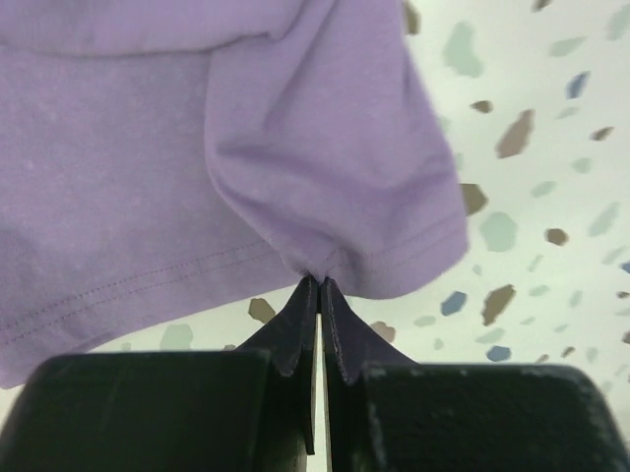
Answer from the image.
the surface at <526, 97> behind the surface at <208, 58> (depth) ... 27 mm.
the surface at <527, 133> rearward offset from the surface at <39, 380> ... 136 mm.
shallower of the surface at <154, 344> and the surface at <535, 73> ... The surface at <535, 73>.
